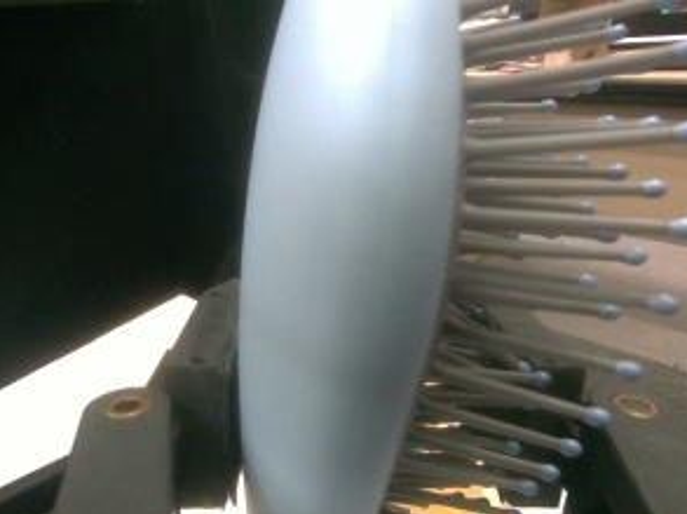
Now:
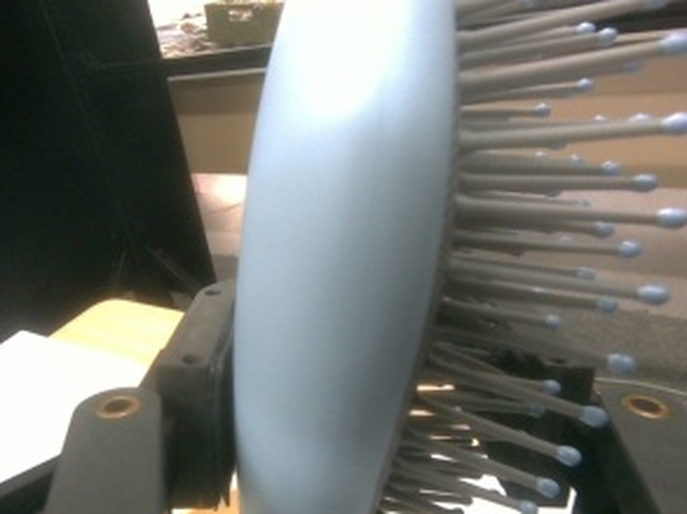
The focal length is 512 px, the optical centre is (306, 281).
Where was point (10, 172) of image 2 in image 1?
[158, 158]
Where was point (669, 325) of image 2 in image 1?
out of view
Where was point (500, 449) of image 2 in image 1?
on the gripper
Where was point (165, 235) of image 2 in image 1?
hidden
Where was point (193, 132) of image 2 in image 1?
hidden
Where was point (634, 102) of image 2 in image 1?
out of view
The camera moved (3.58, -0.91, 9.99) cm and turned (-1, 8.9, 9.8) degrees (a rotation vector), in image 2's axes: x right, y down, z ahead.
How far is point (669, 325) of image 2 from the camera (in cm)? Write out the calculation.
Match in image 1: out of view, so can't triangulate
Estimated depth ≈ 131.2 cm
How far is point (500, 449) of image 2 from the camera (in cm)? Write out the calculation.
Match in image 1: it moves with the camera, so can't triangulate
Estimated depth ≈ 7.6 cm
